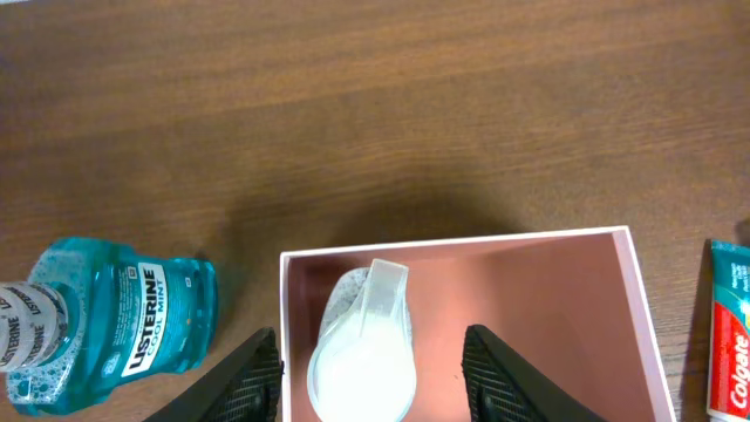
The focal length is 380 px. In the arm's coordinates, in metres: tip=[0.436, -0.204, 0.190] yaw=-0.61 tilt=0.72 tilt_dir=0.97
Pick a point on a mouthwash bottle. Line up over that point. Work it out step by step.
Mouthwash bottle: pixel (108, 318)
Spot straight below the gripper: (374, 337)
Error right in the image: about -0.123 m
Error up in the image: about 0.005 m
Image right, in the arm's axes = (cos(yaw), sin(yaw)) = (cos(-0.61), sin(-0.61)) = (0.820, -0.573)
Image up, in the arm's axes = (-sin(yaw), cos(yaw)) = (0.573, 0.820)
Move = error right * image right + error up * image up = -0.123 * (0.820, -0.573) + 0.005 * (0.573, 0.820) = (-0.098, 0.075) m
Goal = tip + move = (0.436, -0.204) + (-0.098, 0.075) = (0.338, -0.129) m
Distance to move = sqrt((-0.098)^2 + 0.075^2) = 0.123 m
Already lined up (within 0.02 m)? 0.123 >= 0.02, so no
